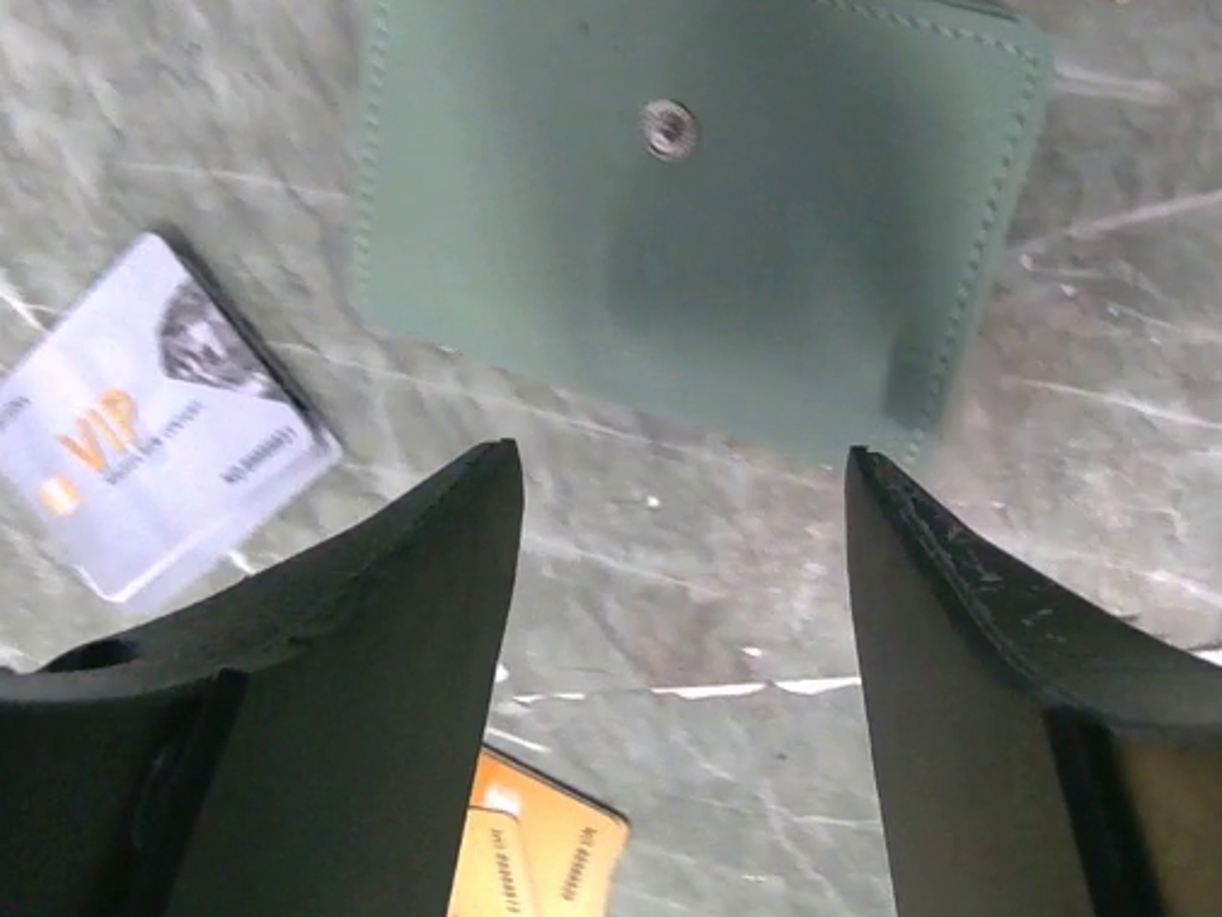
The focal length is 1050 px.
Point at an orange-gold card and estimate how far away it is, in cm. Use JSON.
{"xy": [572, 831], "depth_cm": 23.5}
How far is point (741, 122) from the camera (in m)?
0.15
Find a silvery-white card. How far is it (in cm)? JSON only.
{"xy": [146, 431], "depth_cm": 22.8}
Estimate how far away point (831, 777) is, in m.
0.21
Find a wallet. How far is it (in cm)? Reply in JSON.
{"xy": [693, 136], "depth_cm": 15.8}
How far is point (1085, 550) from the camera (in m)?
0.18
